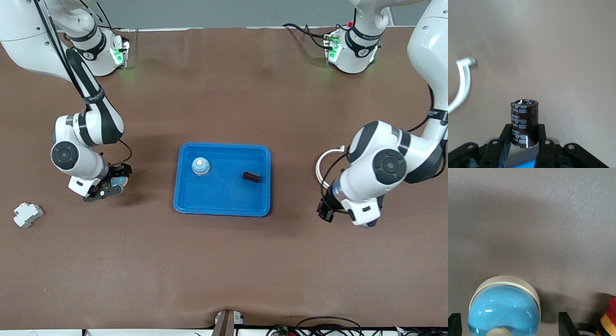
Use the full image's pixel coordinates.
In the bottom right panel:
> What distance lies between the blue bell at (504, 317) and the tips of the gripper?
4.8 centimetres.
